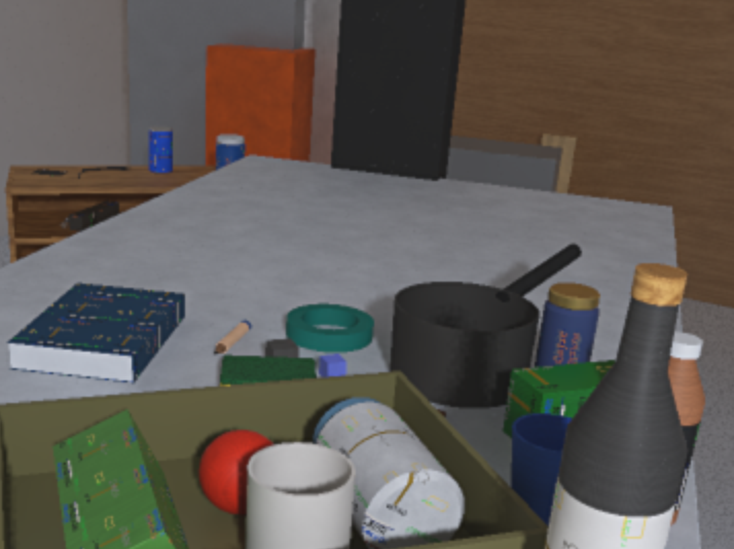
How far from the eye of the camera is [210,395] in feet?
2.938

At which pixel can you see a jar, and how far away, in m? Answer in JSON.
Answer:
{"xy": [568, 325], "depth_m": 1.052}

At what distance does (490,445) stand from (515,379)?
0.074 m

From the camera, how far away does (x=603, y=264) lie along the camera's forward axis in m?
1.661

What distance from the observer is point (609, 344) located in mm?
1299

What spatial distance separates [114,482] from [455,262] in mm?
990

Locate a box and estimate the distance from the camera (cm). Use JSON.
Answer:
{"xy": [118, 510], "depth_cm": 66.2}

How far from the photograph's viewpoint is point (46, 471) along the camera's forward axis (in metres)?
0.859

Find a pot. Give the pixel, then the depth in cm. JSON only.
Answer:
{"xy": [467, 354], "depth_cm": 105.1}

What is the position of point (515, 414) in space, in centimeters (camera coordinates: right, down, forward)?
(15.6, 14.8, 99.9)

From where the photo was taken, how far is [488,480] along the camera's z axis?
786mm

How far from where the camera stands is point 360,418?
82.7cm

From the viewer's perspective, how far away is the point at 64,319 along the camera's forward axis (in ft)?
3.751

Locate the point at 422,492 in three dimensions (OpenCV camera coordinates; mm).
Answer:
(44, 174, 745)

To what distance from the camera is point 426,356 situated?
1.067 meters
